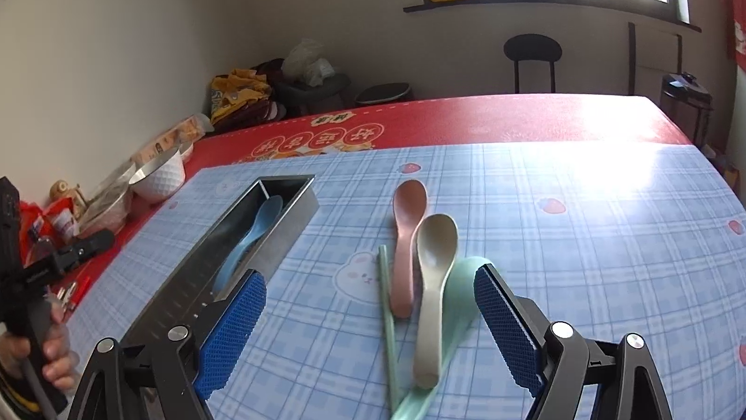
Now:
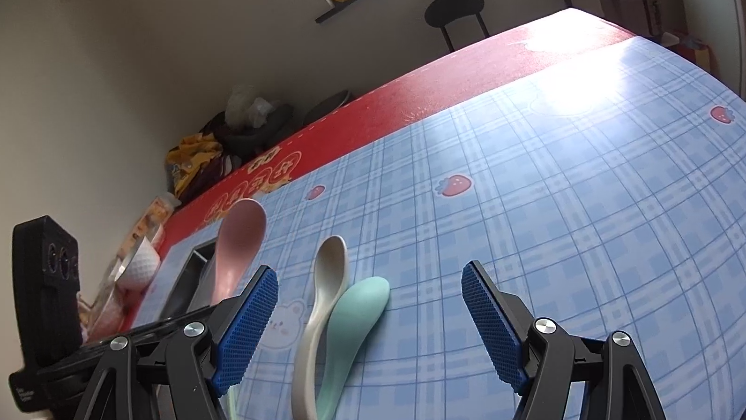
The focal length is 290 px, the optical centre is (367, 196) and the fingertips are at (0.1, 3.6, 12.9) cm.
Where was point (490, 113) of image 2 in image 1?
[577, 160]
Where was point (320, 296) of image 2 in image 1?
[429, 261]
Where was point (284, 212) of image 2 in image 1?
[371, 175]
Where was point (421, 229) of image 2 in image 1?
[526, 231]
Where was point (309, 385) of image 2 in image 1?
[439, 340]
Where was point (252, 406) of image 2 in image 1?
[334, 358]
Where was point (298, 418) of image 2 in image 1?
[423, 374]
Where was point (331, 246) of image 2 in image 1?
[438, 221]
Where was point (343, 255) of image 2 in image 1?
[454, 232]
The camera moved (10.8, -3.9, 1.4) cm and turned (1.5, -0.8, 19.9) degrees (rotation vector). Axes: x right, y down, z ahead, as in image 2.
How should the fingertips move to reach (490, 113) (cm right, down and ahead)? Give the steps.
In image 1: (577, 160)
Lens distortion: too large to triangulate
Estimated depth ≈ 26.6 cm
Right of the camera ≈ 12.5 cm
Down from the camera ≈ -8.3 cm
From the fingertips = (right, down, depth) − fingertips = (12.5, -8.3, 26.6) − (0.1, 3.6, 12.9) = (12.4, -11.9, 13.7) cm
Would the fingertips close on that exact spot? no
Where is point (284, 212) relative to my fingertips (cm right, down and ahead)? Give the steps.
In image 1: (371, 175)
Lens distortion: small
Without the rotation = (371, 175) rotated by (-1.5, 0.8, -19.9) degrees = (369, 182)
Shift in x = 369 − 284 = 85 px
Pixels from centre = 369 − 367 = 2 px
Depth = (focal length × move right − pixels from centre × move ahead) ÷ shift = (290 × 10.8 − 2 × 1.4) ÷ 85 = (3132 − 2.8) ÷ 85 = 3129.2 ÷ 85 = 36.8 cm
Right of the camera ≈ -10.8 cm
Down from the camera ≈ 2.1 cm
From the fingertips = (right, down, depth) − fingertips = (-10.8, 2.1, 36.8) − (0.1, 3.6, 12.9) = (-10.9, -1.5, 23.9) cm
Would the fingertips close on that exact spot? no
